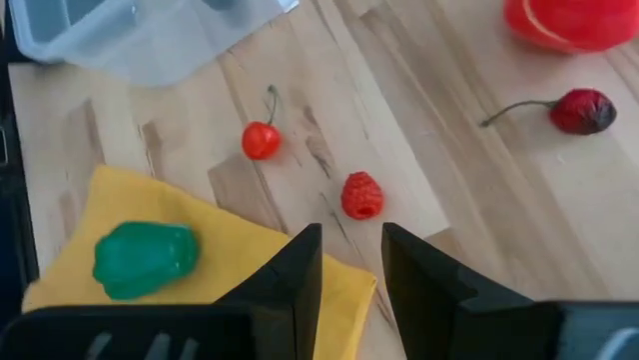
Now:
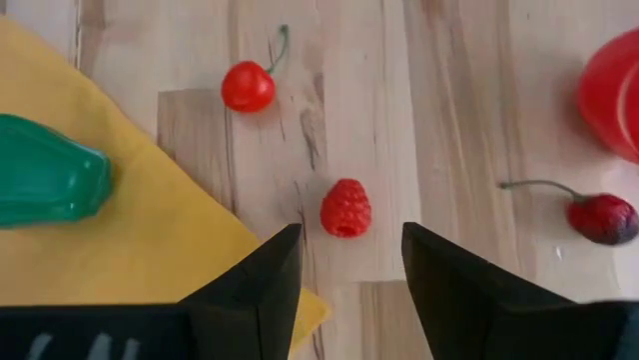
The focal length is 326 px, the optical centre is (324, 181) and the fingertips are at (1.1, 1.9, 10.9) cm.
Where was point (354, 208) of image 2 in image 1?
[362, 192]
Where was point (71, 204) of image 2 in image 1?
[176, 263]
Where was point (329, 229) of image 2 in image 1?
[354, 216]
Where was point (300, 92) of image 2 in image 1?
[298, 126]
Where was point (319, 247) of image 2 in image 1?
[355, 234]
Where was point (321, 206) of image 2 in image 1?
[341, 201]
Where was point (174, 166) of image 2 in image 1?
[232, 216]
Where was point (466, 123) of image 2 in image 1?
[433, 90]
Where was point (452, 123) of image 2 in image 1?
[422, 95]
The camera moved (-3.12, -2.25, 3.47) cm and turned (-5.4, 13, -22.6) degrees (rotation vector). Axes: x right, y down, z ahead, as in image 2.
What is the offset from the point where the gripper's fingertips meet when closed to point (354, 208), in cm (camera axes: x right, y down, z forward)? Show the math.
Same point in image 1: (362, 192)
Lens distortion: small
With the camera's turn undone = (362, 192) rotated by (5.4, -13, 22.6) degrees = (288, 161)
Parallax in x = 288 − 354 = -66 px
Pixels from centre = 288 − 324 = -36 px
Depth = (focal length × move right − pixels from centre × move ahead) / parallax = (326 × (-3.12) − (-36) × 3.47) / (-66) = (-1017.12 − (-124.92)) / (-66) = -892.2 / (-66) = 13.5 cm
Right of the camera = (x − centre x) × depth / focal length = (354 − 324) × 13.5 / 326 = 1.2 cm
Down from the camera = (y − centre y) × depth / focal length = (208 − 181) × 13.5 / 326 = 1.1 cm
Offset = (right, down, depth) − fingertips = (1.2, 1.1, 13.5) − (1.1, 1.9, 10.9) = (0.1, -0.8, 2.6) cm
Would the fingertips close on that exact spot? no
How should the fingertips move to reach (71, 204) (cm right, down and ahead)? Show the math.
Same point in image 1: (176, 263)
Lens distortion: small
With the camera's turn undone = (176, 263) rotated by (5.4, -13, 22.6) degrees = (61, 154)
Parallax in y = 154 − 204 = -50 px
Pixels from centre = 154 − 181 = -27 px
Depth = (focal length × move down − pixels from centre × move ahead) / parallax = (326 × (-2.25) − (-27) × 3.47) / (-50) = (-733.5 − (-93.69)) / (-50) = -639.81 / (-50) = 12.8 cm
Right of the camera ≈ -10.1 cm
Down from the camera ≈ 0.9 cm
Offset = (right, down, depth) − fingertips = (-10.1, 0.9, 12.8) − (1.1, 1.9, 10.9) = (-11.2, -1.0, 1.9) cm
Would the fingertips close on that exact spot? no
